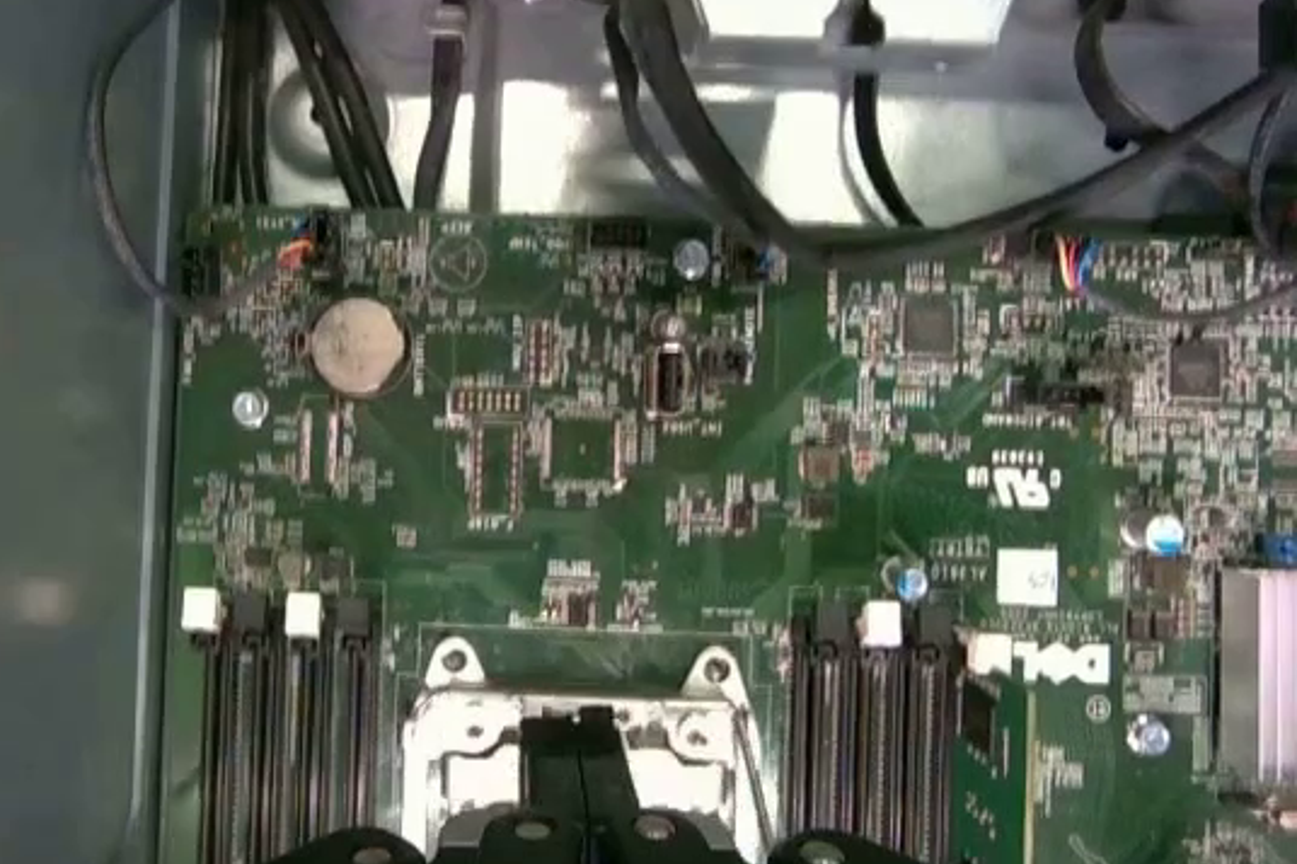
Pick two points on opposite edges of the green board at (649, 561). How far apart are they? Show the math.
Actual span ~ 22.4 cm
Edge pixels: (175, 533), (1214, 595)
Span in the image = sqrt((1214 - 175)**2 + (595 - 533)**2) = 1041 px
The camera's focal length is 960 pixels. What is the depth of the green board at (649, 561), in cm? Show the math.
Depth = focal length * actual span / span in the image = 960 * 22.4 / 1041 = 20.7 cm
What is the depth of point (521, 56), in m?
0.225
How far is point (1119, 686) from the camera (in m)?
0.204
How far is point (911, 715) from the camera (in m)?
0.200
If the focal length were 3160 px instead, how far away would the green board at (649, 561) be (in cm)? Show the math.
Depth = focal length * actual span / span in the image = 3160 * 22.4 / 1041 = 68.0 cm
